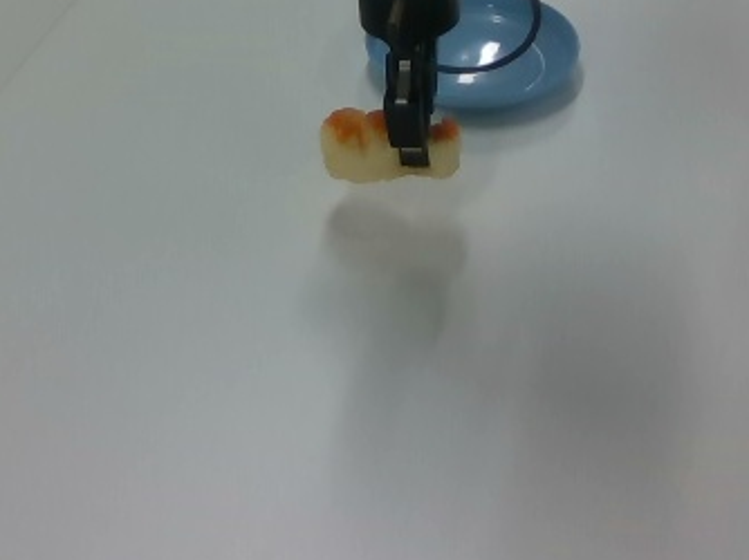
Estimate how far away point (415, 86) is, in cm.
100.8
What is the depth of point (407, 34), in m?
0.98
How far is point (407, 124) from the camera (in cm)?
100.7
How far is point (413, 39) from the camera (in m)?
0.98
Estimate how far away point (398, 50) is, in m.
0.99
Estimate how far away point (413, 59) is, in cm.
99.1
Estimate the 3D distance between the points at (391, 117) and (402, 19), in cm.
7.4
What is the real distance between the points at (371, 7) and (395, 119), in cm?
8.5
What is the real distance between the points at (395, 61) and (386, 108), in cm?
3.5
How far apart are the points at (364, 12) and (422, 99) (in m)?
0.09
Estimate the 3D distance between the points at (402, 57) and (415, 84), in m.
0.03
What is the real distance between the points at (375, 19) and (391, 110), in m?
0.07
